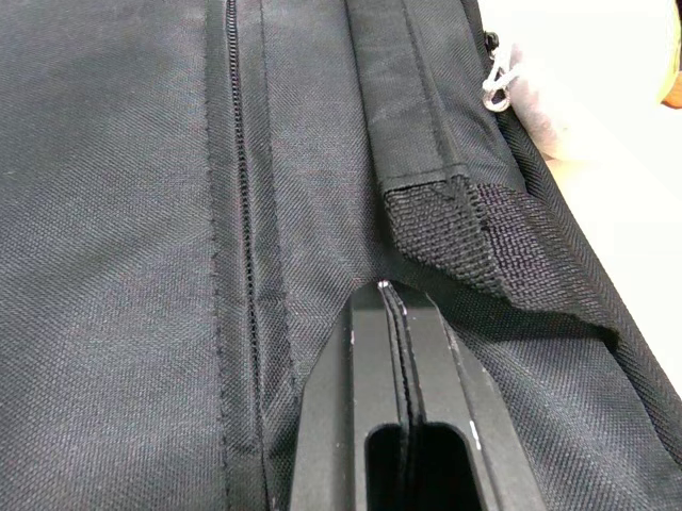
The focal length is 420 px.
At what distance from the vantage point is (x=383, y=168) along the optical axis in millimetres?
99

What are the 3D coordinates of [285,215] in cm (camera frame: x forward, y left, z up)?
(10.4, 1.5, 0.9)

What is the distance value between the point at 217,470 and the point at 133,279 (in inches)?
1.78

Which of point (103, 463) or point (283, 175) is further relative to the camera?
point (283, 175)

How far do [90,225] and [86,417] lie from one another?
4.5cm

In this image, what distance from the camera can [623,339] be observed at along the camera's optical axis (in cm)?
9.6

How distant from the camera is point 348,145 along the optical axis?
11.6cm

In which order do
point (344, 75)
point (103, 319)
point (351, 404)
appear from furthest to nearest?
1. point (344, 75)
2. point (103, 319)
3. point (351, 404)

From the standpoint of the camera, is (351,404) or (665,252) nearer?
(351,404)

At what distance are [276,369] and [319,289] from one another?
0.070ft

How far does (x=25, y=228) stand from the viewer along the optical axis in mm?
100

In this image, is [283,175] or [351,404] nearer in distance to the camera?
[351,404]

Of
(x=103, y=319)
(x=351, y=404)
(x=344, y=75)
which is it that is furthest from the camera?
(x=344, y=75)

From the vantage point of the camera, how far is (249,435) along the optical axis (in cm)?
7.8

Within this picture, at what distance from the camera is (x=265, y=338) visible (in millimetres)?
89

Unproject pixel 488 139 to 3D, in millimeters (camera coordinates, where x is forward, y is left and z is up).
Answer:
(123, -42, 33)

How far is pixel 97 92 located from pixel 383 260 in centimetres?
9.7

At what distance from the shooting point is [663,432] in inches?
3.42

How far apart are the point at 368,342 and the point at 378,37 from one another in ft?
0.313

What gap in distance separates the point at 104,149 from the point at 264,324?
0.065 metres

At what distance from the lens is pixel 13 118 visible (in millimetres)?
115

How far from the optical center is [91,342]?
8.6 centimetres

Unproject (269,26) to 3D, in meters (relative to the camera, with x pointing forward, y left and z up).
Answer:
(0.133, 0.024, 0.072)
